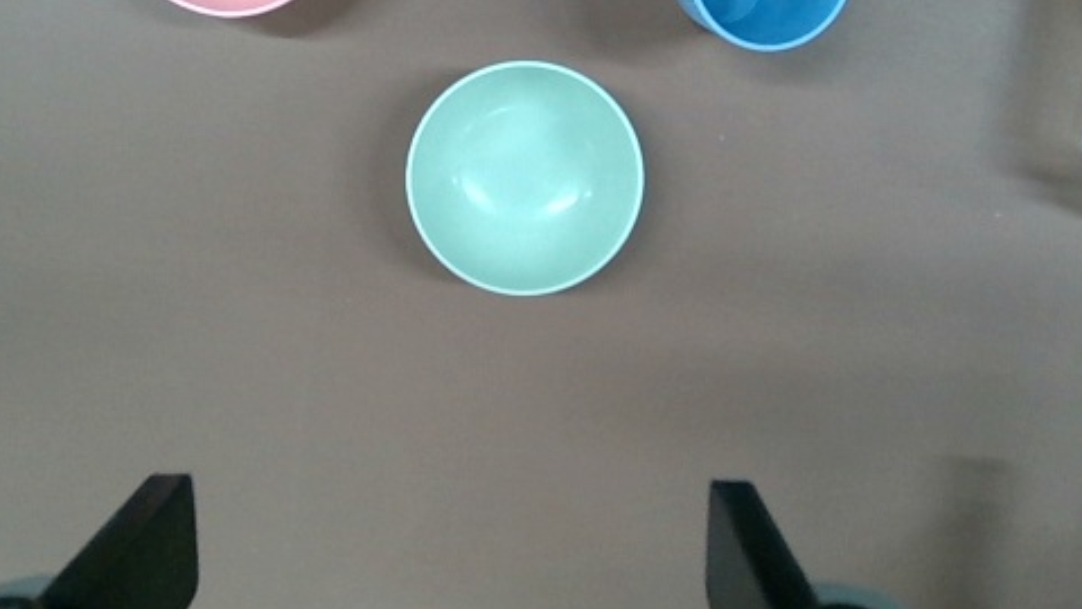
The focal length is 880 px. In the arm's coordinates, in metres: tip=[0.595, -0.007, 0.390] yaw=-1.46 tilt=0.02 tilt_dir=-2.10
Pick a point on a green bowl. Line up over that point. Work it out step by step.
Green bowl: at (524, 161)
Going straight down, the gripper lands at: (485, 199)
Error right in the image ~ 0.025 m
Error up in the image ~ 0.023 m
Image right, in the arm's axes = (cos(yaw), sin(yaw)) = (cos(-1.46), sin(-1.46)) = (0.111, -0.994)
Image up, in the arm's axes = (-sin(yaw), cos(yaw)) = (0.994, 0.111)
Move = error right * image right + error up * image up = 0.025 * (0.111, -0.994) + 0.023 * (0.994, 0.111) = (0.026, -0.022) m
Goal = tip + move = (0.595, -0.007) + (0.026, -0.022) = (0.621, -0.029) m
Length of the move = sqrt(0.026**2 + (-0.022)**2) = 0.034 m
Lined up before moving (within 0.02 m)? 0.034 >= 0.02, so no
